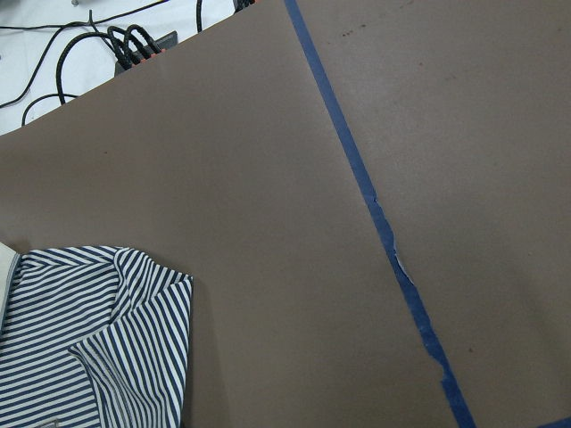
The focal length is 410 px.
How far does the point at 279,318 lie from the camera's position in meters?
0.311

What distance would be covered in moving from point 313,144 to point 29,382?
0.319 m

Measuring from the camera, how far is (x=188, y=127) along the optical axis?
0.379 metres

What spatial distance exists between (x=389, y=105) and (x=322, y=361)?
0.666 ft

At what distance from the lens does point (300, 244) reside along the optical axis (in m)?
0.321

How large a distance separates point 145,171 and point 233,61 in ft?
0.428

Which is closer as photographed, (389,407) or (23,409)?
(389,407)

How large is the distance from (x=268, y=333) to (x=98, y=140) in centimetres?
25.4

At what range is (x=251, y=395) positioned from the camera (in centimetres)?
30.2

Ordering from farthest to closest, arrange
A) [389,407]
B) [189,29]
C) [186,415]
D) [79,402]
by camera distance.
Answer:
[189,29] > [79,402] > [186,415] > [389,407]

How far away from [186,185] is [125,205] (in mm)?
63

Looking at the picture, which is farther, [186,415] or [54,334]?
[54,334]

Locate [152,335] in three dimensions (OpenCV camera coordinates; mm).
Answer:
(-106, 97, 326)

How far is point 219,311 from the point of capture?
32.7 centimetres

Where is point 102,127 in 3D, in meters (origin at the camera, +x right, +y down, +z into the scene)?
(-0.182, -0.084, 0.407)

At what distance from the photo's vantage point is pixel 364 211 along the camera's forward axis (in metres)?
0.313

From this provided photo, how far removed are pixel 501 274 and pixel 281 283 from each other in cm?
15.4

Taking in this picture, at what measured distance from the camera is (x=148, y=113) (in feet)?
1.298

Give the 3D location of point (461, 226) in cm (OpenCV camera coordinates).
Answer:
(12.4, 0.9, 29.1)

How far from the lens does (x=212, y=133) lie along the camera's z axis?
37.0 cm

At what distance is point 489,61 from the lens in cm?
31.6

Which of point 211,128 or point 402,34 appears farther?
point 211,128

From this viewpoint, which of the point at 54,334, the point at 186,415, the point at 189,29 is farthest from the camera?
the point at 189,29
